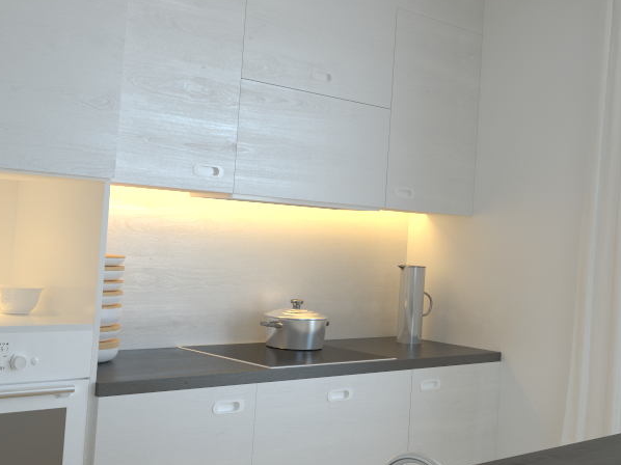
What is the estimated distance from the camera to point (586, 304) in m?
3.70

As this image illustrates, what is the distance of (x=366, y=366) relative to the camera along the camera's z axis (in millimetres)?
3502

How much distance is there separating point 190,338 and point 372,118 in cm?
115

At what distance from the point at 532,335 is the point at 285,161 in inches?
54.4

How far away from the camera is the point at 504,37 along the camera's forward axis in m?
4.15

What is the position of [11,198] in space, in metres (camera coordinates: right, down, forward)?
(-1.01, -0.12, 3.13)

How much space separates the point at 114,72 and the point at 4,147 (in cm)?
41

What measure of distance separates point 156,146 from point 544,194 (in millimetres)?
1777

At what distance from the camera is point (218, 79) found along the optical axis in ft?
10.6

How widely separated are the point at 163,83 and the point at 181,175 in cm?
32

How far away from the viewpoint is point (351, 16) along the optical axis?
3654 millimetres

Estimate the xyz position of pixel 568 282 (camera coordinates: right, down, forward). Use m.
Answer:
(1.09, 0.21, 3.86)

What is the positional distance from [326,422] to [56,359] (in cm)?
111

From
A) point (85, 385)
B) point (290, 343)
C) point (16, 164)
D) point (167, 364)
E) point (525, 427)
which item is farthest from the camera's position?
point (525, 427)

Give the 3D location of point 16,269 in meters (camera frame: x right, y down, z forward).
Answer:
(-0.99, 0.12, 3.13)

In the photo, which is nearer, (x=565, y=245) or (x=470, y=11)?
(x=565, y=245)

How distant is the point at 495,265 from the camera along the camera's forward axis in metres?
4.13

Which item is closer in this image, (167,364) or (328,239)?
(167,364)

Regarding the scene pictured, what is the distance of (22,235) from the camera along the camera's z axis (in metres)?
3.11

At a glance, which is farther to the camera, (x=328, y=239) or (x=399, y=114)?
(x=328, y=239)

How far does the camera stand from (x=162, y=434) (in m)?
2.89

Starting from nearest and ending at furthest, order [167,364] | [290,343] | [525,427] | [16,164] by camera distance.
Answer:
[16,164], [167,364], [290,343], [525,427]

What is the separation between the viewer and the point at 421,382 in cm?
373
